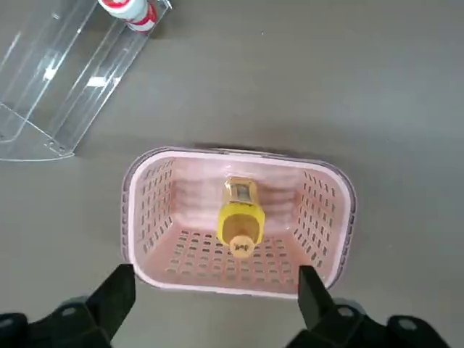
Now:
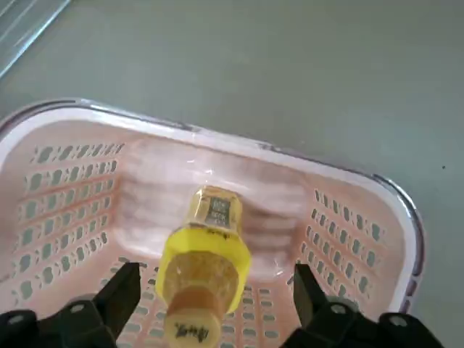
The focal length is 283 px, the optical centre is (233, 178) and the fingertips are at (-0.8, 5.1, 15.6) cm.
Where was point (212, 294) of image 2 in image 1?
[248, 231]
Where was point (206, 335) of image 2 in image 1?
[248, 247]
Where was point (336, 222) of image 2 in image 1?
[316, 189]
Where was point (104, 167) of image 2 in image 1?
[166, 174]
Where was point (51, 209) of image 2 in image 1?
[149, 204]
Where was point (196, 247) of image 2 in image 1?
[235, 212]
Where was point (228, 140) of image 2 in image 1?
[244, 156]
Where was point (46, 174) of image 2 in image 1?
[146, 184]
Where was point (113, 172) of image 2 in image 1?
[170, 177]
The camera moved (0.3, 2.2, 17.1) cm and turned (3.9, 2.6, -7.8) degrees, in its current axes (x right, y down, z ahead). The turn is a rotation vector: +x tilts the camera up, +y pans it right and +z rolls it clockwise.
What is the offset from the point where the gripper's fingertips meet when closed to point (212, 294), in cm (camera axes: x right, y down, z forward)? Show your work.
In image 1: (248, 231)
Lens distortion: small
Without the rotation = (248, 231) rotated by (-3.9, -2.6, 7.8) degrees = (227, 252)
Disparity in y = 252 - 294 = -42 px
Pixels from centre = 252 - 178 = 74 px
Depth = (focal length * move down - pixels from centre * move ahead) / disparity = (283 * 2.2 - 74 * 17.1) / (-42) = (622.6 - 1265.4) / (-42) = -642.8 / (-42) = 15.3 cm
Right of the camera = (x - centre x) * depth / focal length = (212 - 233) * 15.3 / 283 = -1.1 cm
Down from the camera = (y - centre y) * depth / focal length = (294 - 178) * 15.3 / 283 = 6.3 cm
From the fingertips = (right, down, depth) - fingertips = (-1.1, 6.3, 15.3) - (-0.8, 5.1, 15.6) = (-0.3, 1.2, -0.3) cm
Would the fingertips close on that exact spot? maybe
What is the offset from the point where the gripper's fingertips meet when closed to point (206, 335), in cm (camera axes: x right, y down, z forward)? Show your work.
In image 1: (248, 247)
Lens distortion: small
Without the rotation = (248, 247) rotated by (-3.9, -2.6, 7.8) degrees = (224, 268)
Disparity in y = 268 - 335 = -67 px
Pixels from centre = 268 - 178 = 90 px
Depth = (focal length * move down - pixels from centre * move ahead) / disparity = (283 * 2.2 - 90 * 17.1) / (-67) = (622.6 - 1539) / (-67) = -916.4 / (-67) = 13.7 cm
Right of the camera = (x - centre x) * depth / focal length = (206 - 233) * 13.7 / 283 = -1.3 cm
Down from the camera = (y - centre y) * depth / focal length = (335 - 178) * 13.7 / 283 = 7.6 cm
From the fingertips = (right, down, depth) - fingertips = (-1.3, 7.6, 13.7) - (-0.8, 5.1, 15.6) = (-0.5, 2.5, -1.9) cm
Would the fingertips close on that exact spot? no
